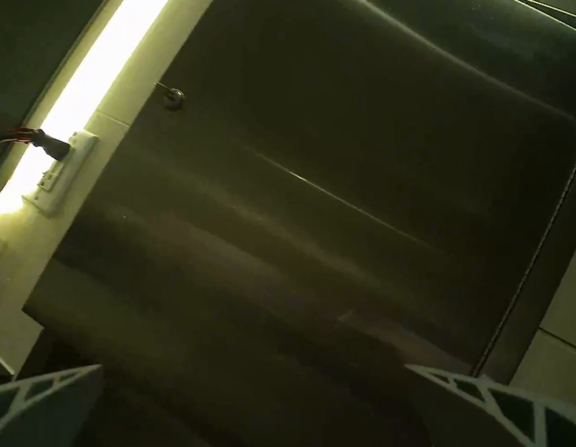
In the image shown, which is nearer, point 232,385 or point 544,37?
point 232,385

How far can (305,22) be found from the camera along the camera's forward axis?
43.8 cm

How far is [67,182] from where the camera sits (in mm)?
536

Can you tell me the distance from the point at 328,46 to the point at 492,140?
178 mm

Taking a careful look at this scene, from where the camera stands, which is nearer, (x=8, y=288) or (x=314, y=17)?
(x=314, y=17)

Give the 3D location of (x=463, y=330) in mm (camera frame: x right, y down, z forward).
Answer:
(147, 88, 363)

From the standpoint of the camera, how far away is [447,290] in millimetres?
375

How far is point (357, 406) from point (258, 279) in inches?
5.48

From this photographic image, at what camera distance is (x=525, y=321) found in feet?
1.171

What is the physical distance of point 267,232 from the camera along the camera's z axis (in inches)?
15.74

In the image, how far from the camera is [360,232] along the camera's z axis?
397mm

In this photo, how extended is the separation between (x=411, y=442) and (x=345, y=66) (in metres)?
0.343

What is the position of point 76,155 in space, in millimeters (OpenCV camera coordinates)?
(-269, -89, 543)

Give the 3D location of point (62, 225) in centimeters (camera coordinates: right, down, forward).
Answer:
(-28.0, 0.0, 52.3)

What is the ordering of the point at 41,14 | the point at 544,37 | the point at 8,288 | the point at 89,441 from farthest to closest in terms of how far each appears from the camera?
the point at 41,14 → the point at 8,288 → the point at 89,441 → the point at 544,37

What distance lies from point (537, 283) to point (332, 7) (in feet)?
1.051

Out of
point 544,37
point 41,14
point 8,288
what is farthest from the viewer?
point 41,14

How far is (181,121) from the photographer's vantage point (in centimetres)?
42.5

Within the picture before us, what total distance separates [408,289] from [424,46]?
232mm

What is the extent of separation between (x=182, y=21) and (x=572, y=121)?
1.526 ft

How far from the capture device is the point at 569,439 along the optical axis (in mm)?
69

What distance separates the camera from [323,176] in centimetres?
40.7

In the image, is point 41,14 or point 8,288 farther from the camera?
point 41,14
